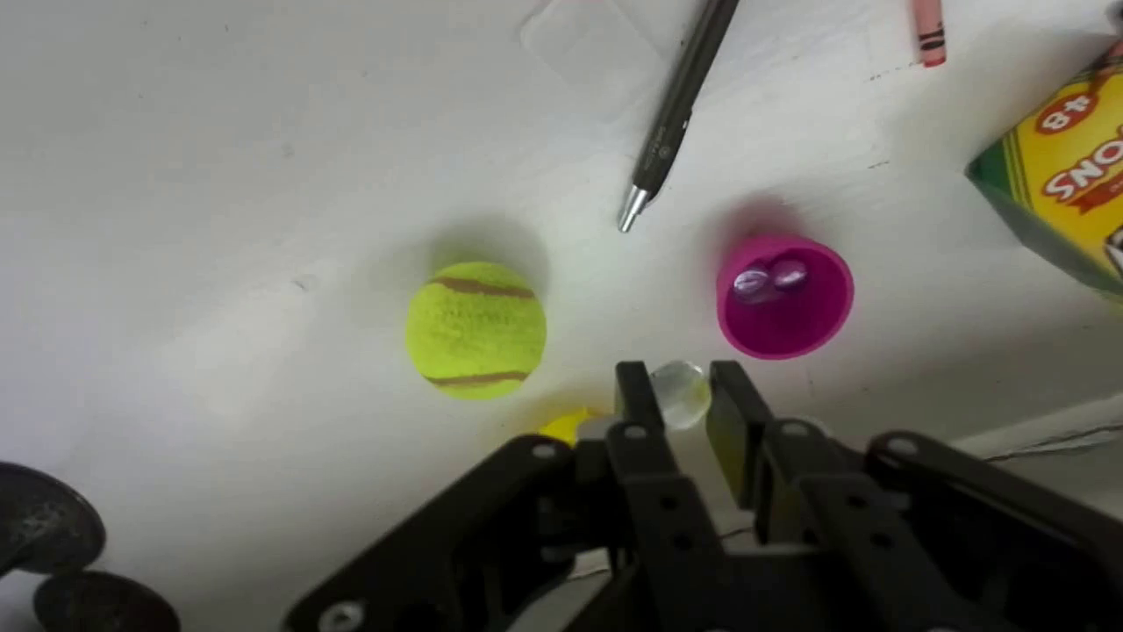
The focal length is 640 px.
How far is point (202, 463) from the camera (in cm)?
37.6
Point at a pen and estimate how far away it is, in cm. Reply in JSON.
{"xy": [668, 132], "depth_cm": 27.0}
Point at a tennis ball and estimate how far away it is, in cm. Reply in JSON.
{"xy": [477, 317], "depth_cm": 26.2}
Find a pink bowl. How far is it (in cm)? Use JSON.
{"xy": [777, 330], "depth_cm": 30.3}
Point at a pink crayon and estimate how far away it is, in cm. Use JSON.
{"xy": [937, 58], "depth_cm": 25.8}
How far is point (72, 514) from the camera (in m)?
0.393
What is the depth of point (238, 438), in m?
0.366
